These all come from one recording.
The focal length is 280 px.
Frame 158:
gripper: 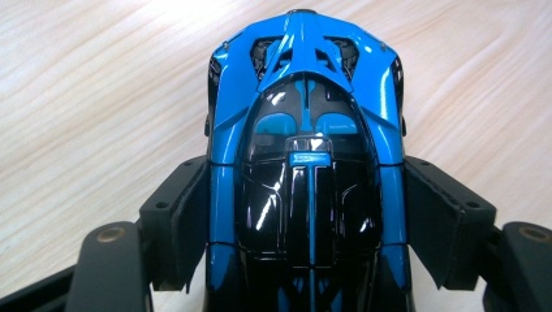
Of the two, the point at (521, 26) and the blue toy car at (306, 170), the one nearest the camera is the blue toy car at (306, 170).
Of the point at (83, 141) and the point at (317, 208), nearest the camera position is the point at (317, 208).
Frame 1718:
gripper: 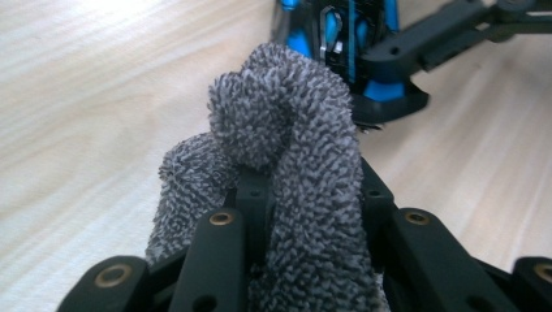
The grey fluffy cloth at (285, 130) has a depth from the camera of 77 millimetres.
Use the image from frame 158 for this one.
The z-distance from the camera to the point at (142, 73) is 143 millimetres.
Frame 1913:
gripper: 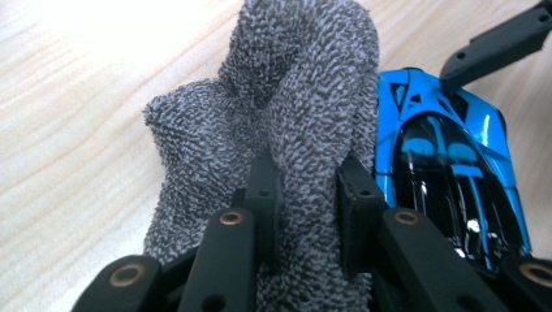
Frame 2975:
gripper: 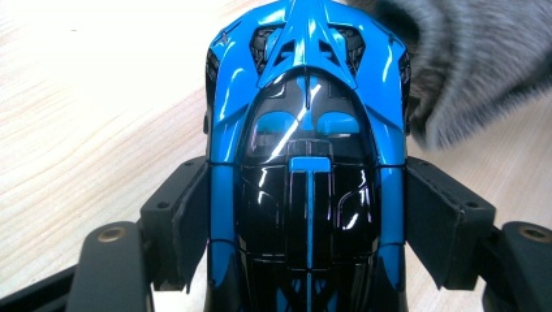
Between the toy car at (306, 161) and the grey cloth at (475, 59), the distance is 103 millimetres.
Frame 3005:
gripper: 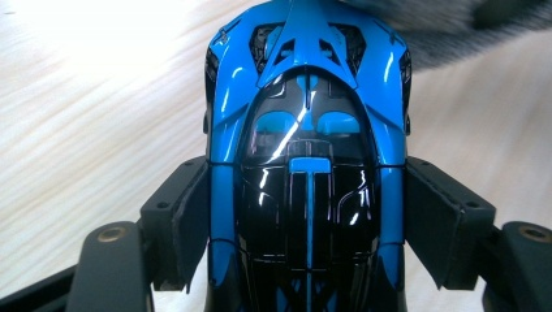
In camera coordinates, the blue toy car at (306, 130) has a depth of 77 millimetres.
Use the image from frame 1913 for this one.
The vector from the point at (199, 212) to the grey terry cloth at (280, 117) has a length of 41 millimetres.
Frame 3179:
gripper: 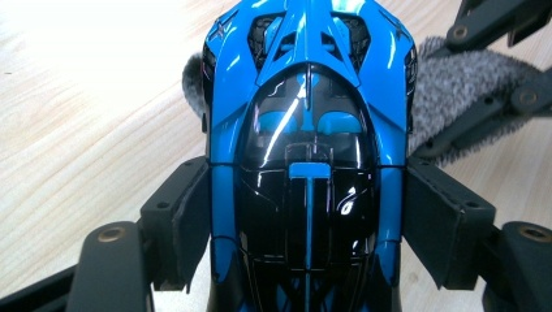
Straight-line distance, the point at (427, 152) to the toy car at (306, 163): 75 millimetres.
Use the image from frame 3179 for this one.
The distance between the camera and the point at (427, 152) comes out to 122 millimetres.
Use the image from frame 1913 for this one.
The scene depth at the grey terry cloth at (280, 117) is 86 millimetres.
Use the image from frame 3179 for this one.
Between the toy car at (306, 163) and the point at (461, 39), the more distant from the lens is the point at (461, 39).
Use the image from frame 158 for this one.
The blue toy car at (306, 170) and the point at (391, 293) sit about 40 millimetres from each other.
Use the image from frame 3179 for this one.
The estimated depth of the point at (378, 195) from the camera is 79 millimetres.
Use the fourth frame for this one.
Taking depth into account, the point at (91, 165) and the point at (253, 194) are 151 millimetres apart.
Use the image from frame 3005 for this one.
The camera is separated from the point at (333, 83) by 80 millimetres.
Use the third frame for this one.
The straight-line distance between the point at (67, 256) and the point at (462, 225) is 142 millimetres.
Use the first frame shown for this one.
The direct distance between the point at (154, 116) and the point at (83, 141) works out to 34 millimetres.
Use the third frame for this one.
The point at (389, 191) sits 104 millimetres from the camera.
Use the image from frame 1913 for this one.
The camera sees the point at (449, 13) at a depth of 185 millimetres.
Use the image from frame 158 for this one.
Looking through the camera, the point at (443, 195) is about 68 millimetres away.
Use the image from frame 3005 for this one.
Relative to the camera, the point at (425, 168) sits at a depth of 79 millimetres.
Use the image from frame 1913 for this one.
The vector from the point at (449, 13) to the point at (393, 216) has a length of 182 millimetres.
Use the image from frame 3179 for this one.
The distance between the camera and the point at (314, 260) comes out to 75 millimetres.
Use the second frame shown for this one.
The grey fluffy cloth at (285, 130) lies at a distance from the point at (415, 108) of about 64 millimetres.
